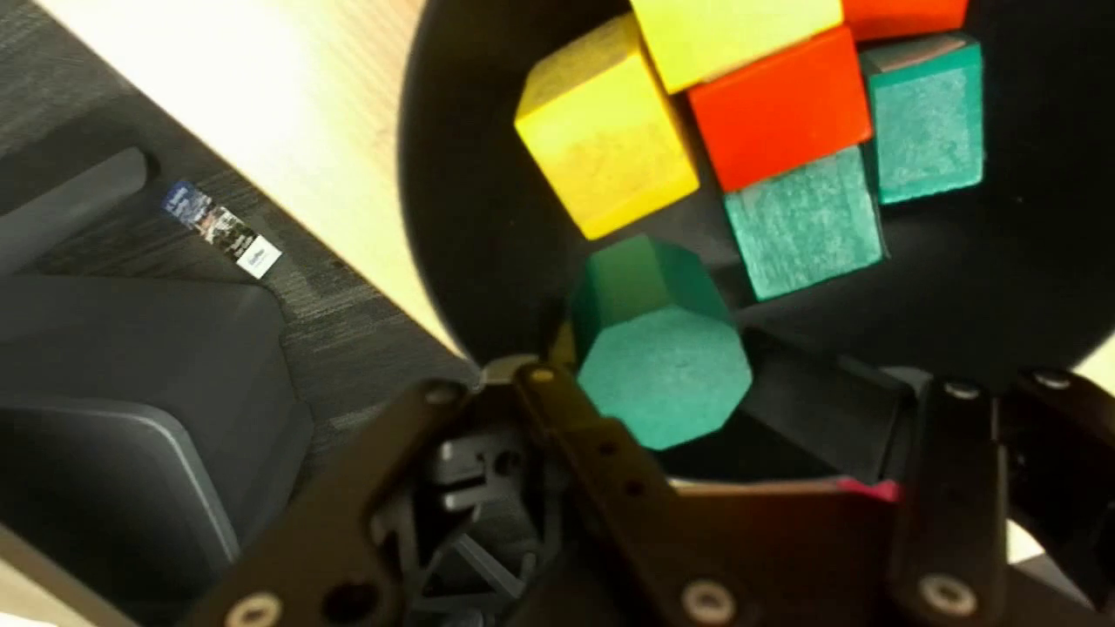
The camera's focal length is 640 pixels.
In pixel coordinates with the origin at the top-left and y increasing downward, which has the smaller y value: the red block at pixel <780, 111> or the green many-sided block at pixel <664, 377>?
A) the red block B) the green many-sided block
A
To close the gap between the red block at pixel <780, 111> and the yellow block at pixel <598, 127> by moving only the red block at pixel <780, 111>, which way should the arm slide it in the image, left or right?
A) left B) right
A
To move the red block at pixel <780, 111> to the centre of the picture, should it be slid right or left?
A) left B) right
A
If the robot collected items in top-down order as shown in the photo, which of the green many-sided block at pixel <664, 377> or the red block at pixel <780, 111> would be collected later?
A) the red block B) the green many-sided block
B
